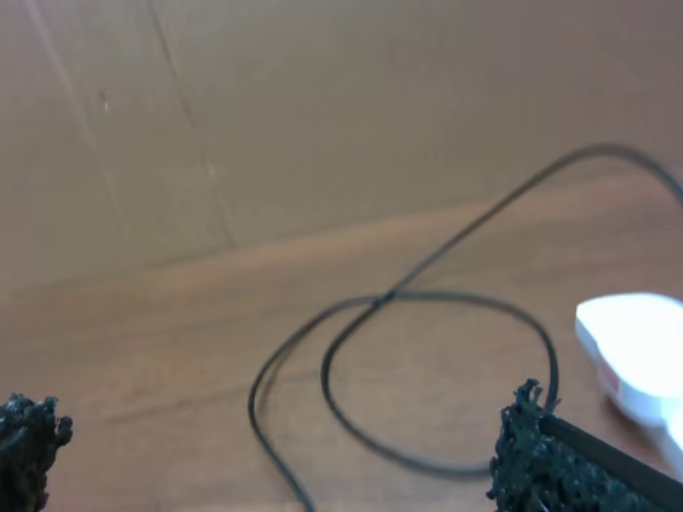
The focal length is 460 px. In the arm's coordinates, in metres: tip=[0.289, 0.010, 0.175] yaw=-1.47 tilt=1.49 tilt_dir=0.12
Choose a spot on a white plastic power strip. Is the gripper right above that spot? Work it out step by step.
White plastic power strip: at (669, 376)
Where the gripper would land: below the picture
Error right in the picture ≈ 0.165 m
Error up in the picture ≈ 0.108 m
Picture right, in the arm's axes = (cos(yaw), sin(yaw)) = (cos(-1.47), sin(-1.47)) = (0.101, -0.995)
Picture up, in the arm's axes = (-sin(yaw), cos(yaw)) = (0.995, 0.101)
Move = error right * picture right + error up * picture up = 0.165 * (0.101, -0.995) + 0.108 * (0.995, 0.101) = (0.124, -0.153) m
Goal = tip + move = (0.289, 0.010) + (0.124, -0.153) = (0.413, -0.143) m
Length of the move = sqrt(0.124^2 + (-0.153)^2) = 0.197 m
Lined up (within 0.02 m)? 0.197 >= 0.02, so no
